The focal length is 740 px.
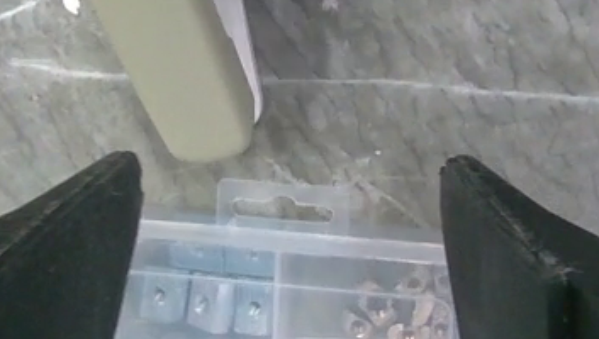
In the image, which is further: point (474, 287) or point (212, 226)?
point (212, 226)

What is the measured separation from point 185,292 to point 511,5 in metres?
0.158

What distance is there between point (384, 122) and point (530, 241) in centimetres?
16.9

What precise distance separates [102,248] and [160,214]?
0.499 ft

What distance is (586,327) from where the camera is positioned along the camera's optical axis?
72 mm

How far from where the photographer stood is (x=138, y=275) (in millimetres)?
284

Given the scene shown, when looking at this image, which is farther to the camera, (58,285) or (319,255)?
(319,255)

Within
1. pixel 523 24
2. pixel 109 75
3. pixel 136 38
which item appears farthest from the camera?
pixel 109 75

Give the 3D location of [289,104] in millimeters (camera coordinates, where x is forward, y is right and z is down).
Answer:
(265, -4, -24)

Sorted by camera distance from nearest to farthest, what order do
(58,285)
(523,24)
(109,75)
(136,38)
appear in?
(58,285)
(136,38)
(523,24)
(109,75)

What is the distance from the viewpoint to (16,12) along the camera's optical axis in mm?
270

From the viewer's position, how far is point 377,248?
27.0 centimetres

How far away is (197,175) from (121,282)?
0.438ft

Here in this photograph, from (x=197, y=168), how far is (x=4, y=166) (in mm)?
75

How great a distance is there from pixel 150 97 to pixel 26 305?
129 millimetres

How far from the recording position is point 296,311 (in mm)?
279

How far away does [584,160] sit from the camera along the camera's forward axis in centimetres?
25.7

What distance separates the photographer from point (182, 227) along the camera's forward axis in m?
0.275

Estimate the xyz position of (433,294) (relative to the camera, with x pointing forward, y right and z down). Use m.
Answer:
(0.271, 0.048, 0.044)

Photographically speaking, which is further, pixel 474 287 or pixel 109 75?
pixel 109 75

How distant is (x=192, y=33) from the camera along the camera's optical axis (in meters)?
0.200

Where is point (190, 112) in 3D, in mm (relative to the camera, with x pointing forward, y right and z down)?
(222, -33, -18)

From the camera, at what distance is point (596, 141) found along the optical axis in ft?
0.837
